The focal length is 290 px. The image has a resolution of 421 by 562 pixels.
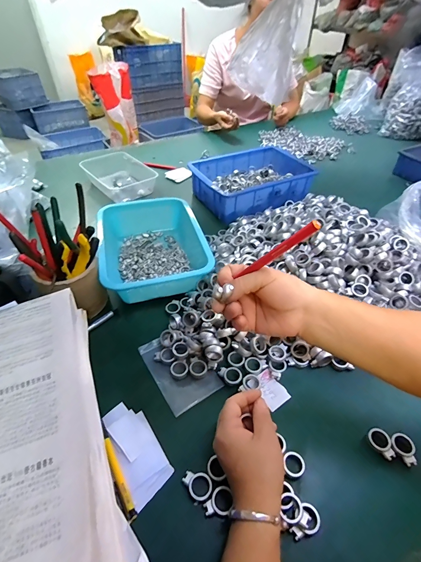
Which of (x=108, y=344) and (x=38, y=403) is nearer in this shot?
(x=38, y=403)

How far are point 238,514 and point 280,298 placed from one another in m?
0.20

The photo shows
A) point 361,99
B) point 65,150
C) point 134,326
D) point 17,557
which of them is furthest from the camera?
point 65,150

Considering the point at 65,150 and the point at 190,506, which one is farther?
the point at 65,150

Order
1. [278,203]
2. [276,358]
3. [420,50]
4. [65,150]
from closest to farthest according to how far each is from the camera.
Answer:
[276,358], [278,203], [420,50], [65,150]

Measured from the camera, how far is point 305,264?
0.49 m

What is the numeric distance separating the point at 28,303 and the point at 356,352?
1.188 feet

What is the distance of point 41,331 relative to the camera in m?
0.31

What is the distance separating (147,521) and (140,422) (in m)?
0.10

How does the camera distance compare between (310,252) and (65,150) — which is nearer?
(310,252)

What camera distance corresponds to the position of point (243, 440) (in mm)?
294

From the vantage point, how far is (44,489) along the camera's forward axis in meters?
0.24

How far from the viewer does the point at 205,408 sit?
38.8 centimetres

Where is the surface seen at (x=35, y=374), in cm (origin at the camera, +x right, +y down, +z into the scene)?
(-17.5, 9.4, 28.9)

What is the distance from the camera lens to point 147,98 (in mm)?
2456

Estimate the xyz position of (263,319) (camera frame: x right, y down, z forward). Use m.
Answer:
(0.059, 0.042, 0.322)

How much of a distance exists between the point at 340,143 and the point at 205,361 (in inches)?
39.35

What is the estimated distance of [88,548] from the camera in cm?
21.2

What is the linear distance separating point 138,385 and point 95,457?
165 mm

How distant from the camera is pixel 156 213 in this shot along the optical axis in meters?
0.66

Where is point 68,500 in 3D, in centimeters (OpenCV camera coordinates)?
(-11.3, 17.5, 23.0)

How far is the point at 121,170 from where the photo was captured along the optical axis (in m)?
0.89

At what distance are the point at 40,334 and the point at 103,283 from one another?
0.523 ft
